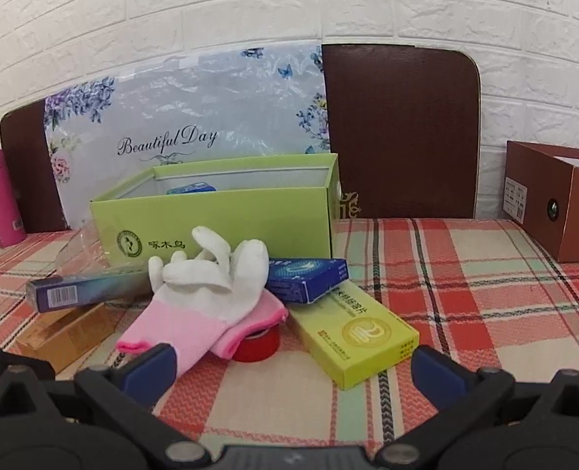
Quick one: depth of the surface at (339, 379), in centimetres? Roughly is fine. Around 23 cm.
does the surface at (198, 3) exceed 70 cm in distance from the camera No.
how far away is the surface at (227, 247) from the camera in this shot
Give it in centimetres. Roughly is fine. Around 34 cm.
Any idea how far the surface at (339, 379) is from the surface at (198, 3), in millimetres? Around 525 mm.
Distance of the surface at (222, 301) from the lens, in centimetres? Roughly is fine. Around 28 cm.
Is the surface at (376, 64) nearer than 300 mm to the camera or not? No.
